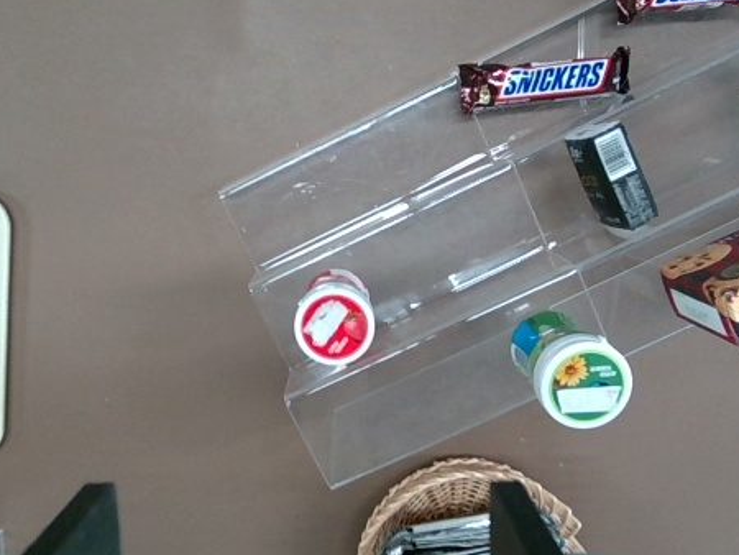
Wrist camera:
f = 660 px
Measure how far the spot at x=411, y=501 and the spot at x=296, y=539 are from each other. Report lengths in cm. Answer in a sentence. My estimate is 12.1cm.
Guess how far the spot at x=289, y=396 is from the lens. Report lengths in cm. Answer in a sentence. I'd estimate 48.3cm.
Report the depth value at the spot at x=731, y=454. Report lengths in cm. Tell me briefly. Depth: 62.4cm.
how far is it the spot at x=115, y=240 to the spot at x=731, y=454
Report lengths in cm. Answer in a sentence. My estimate is 60.0cm.
How far does the camera sit from the spot at x=677, y=123, in cm? Tell me briefly. Depth: 56.5cm.
